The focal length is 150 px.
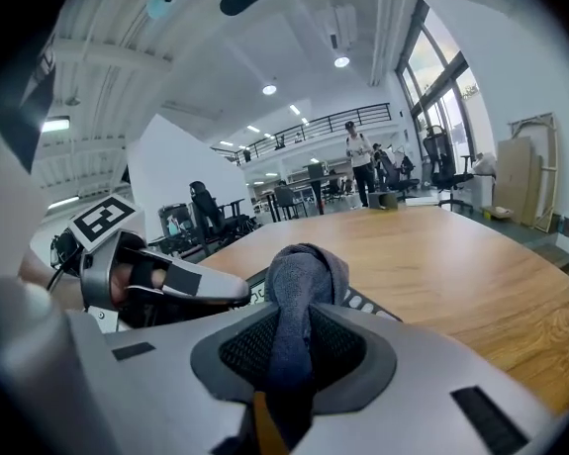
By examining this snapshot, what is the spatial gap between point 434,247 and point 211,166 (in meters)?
4.882

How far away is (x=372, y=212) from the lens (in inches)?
25.66

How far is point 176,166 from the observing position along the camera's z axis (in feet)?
9.671

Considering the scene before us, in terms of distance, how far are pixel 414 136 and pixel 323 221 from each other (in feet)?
17.501

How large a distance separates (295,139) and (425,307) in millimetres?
6928

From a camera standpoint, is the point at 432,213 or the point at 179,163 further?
the point at 179,163

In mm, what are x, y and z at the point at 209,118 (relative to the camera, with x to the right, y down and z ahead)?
(-3497, -4953, 5595)

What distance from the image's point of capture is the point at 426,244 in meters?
0.254

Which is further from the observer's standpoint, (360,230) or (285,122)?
(285,122)

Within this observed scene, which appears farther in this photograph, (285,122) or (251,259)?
(285,122)

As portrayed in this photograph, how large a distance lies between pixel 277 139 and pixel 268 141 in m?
0.489

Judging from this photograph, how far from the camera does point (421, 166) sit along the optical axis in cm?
330.8

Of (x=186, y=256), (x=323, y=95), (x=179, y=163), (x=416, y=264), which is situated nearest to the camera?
(x=416, y=264)

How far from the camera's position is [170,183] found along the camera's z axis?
9.126ft

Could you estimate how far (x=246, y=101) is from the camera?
5037mm

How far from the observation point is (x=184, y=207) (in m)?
2.634

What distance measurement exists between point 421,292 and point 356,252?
0.181 m

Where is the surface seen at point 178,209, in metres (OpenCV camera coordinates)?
(-1.982, -0.346, 2.495)

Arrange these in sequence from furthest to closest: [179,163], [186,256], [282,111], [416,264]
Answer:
[282,111], [179,163], [186,256], [416,264]

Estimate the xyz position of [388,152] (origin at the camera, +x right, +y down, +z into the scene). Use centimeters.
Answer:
(199.4, -148.2, 233.2)

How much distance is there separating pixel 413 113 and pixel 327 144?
323.1cm

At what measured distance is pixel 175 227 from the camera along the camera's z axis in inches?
53.74

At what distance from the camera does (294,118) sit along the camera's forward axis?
5504 mm
